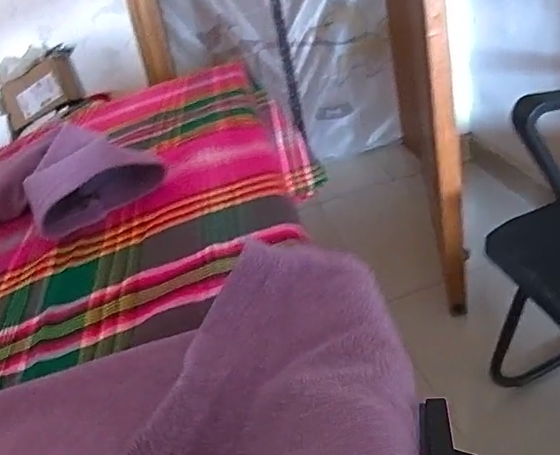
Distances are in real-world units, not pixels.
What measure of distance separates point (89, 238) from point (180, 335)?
0.14 metres

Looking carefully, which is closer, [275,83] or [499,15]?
[499,15]

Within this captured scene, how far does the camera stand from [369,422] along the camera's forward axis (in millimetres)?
97

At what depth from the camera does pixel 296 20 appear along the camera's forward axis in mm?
1721

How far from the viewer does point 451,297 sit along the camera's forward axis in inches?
43.55

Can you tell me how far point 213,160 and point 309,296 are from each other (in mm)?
221

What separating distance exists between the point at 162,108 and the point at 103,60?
3.312 feet

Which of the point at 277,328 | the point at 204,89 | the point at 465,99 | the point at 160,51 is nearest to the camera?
the point at 277,328

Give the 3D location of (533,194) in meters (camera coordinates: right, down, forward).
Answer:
(0.759, -0.114, 1.404)

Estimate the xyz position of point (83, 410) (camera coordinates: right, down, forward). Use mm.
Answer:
(-76, 63, 169)

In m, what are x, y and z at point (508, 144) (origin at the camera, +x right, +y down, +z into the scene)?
(0.703, -0.276, 1.468)

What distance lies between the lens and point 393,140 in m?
2.00

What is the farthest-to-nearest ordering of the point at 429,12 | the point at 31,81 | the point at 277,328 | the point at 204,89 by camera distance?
the point at 31,81, the point at 429,12, the point at 204,89, the point at 277,328

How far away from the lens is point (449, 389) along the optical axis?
0.96 m

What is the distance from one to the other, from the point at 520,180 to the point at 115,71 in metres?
1.29

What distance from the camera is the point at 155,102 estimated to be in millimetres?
578

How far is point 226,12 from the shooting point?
1661mm

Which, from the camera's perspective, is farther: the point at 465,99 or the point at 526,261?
the point at 465,99

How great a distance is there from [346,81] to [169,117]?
1.47 m

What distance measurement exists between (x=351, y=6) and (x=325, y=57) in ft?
0.69

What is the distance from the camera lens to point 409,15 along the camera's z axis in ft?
4.96

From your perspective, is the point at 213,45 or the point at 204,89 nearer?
the point at 204,89

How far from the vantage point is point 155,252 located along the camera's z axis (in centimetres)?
26.6
